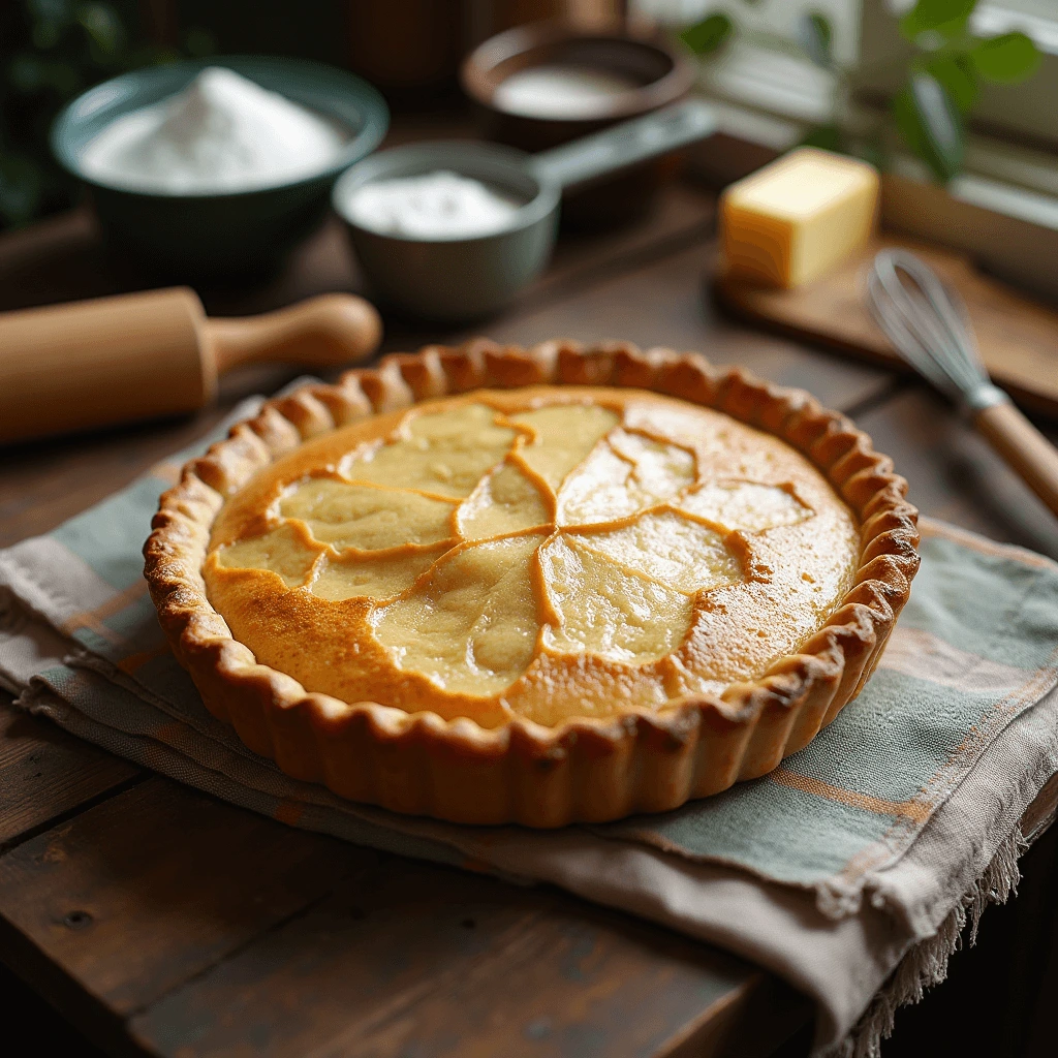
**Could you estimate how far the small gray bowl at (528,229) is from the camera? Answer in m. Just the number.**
0.840

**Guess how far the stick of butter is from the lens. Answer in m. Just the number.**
0.851

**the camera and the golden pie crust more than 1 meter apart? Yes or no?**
no

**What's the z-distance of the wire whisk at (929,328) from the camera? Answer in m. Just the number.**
0.819

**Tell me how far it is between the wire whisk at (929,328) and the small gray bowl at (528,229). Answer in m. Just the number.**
0.190

